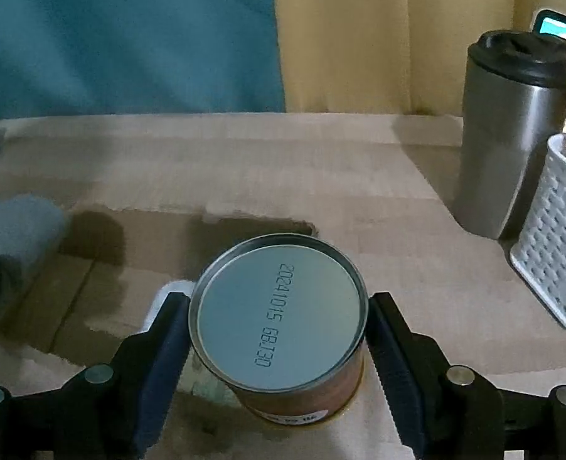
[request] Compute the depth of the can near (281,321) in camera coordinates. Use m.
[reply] Somewhere near 0.109 meters.
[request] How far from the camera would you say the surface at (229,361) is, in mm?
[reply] It's roughly 103 millimeters from the lens.
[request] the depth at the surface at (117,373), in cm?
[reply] Roughly 7.5 centimeters.
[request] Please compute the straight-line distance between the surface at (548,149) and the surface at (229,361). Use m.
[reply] I'd say 0.234 meters.
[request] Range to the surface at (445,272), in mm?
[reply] 290 millimeters.
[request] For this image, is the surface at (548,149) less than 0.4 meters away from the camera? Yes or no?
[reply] Yes.
